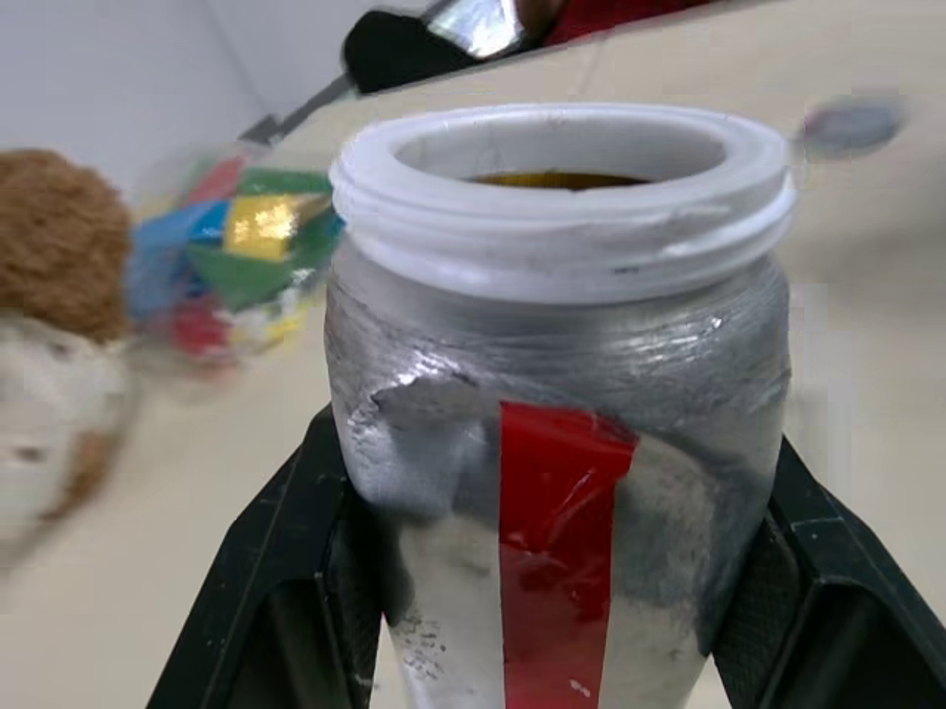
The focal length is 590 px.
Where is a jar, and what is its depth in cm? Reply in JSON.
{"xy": [559, 361], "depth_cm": 5.2}
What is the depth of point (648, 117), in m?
0.066
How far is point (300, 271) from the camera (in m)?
0.338
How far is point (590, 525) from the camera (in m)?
0.056
